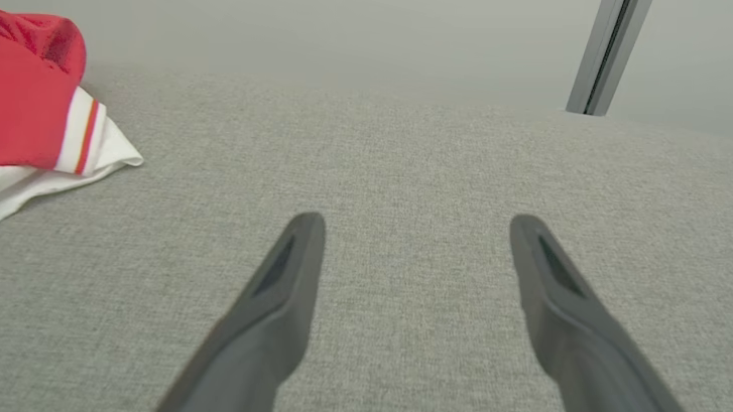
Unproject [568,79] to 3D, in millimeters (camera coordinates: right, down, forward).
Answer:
(292, -185, 684)

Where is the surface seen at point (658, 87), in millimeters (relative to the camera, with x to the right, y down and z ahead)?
(429, -175, 672)

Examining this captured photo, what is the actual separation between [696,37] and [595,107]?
16.3cm

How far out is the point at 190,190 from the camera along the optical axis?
276 millimetres

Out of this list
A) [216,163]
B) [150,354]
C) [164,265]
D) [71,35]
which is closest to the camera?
[150,354]

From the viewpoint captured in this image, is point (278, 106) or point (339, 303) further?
point (278, 106)

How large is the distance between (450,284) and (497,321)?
0.091ft

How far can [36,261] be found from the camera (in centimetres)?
23.5

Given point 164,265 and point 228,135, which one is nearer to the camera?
point 164,265

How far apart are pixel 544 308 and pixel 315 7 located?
67.6 cm

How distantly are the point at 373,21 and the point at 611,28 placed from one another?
1.079 ft

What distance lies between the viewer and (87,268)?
232mm

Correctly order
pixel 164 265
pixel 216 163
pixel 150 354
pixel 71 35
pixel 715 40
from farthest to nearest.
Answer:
pixel 715 40
pixel 71 35
pixel 216 163
pixel 164 265
pixel 150 354

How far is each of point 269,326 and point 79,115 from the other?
0.875 feet

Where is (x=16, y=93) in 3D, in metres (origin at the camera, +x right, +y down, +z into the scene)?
(-0.192, -0.063, 0.293)

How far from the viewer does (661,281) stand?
0.757 feet

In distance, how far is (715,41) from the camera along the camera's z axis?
621 millimetres

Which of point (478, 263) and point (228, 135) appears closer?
point (478, 263)

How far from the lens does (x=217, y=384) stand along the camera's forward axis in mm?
69

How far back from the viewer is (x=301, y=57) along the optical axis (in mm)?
731

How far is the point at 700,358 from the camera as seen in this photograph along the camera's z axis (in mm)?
197

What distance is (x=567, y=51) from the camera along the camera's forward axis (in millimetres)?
661

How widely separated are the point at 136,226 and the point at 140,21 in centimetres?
59.1
